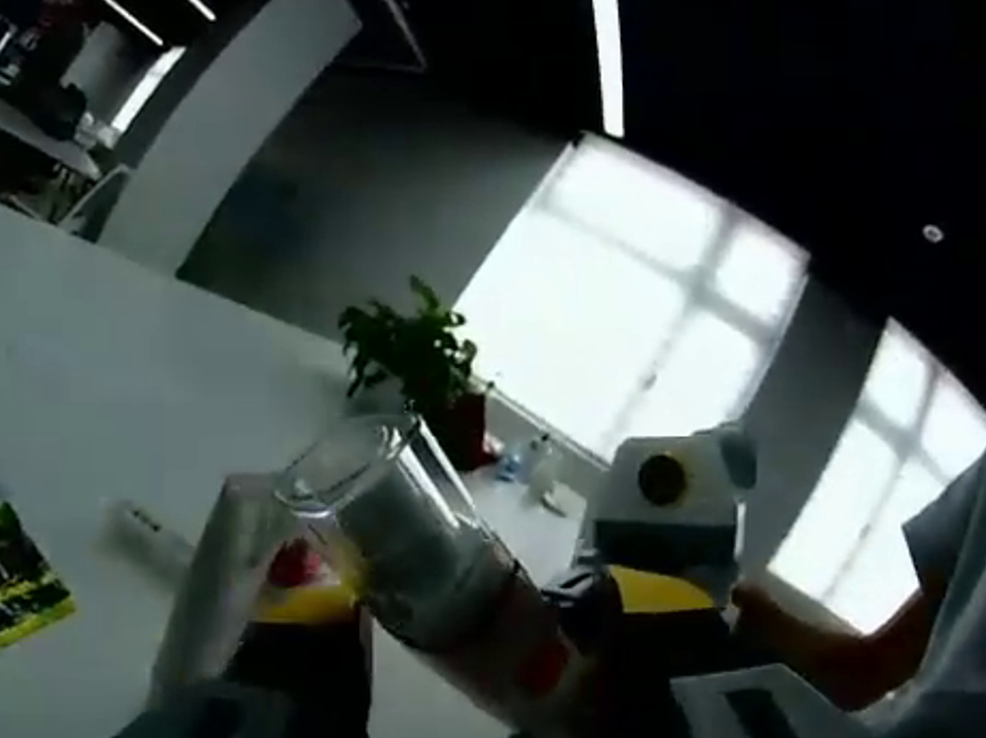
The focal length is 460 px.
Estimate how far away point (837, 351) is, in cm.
212.6
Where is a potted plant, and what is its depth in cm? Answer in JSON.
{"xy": [413, 351], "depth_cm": 108.7}
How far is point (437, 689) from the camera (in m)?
0.336
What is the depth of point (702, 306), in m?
2.420
